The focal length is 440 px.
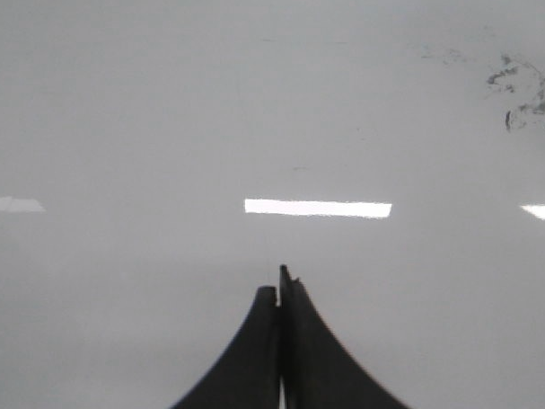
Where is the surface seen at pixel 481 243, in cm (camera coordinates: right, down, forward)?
(15.2, 2.8, 32.2)

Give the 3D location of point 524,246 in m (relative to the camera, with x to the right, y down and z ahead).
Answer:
(0.182, 0.030, 0.321)

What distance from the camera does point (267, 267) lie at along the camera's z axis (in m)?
0.33

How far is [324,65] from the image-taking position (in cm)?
33.3

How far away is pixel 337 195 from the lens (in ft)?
1.08

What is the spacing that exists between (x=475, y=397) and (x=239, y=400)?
30.9cm

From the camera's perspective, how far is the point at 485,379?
31.7 centimetres

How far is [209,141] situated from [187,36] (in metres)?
0.08

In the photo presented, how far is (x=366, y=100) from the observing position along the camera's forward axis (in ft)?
1.09

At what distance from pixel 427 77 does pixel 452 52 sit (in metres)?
0.03

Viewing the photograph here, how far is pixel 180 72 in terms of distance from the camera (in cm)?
33.6

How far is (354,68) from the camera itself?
333 millimetres

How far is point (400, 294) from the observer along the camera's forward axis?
0.32 m

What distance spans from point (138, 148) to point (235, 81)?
0.09m

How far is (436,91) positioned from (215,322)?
0.24 metres

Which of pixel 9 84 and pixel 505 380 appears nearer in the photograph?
pixel 505 380

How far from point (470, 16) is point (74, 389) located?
39.9 cm

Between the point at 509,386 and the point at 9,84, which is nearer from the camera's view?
the point at 509,386

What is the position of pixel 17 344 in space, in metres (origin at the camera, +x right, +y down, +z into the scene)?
(-0.185, 0.102, 0.327)

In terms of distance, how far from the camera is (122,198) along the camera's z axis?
0.33m
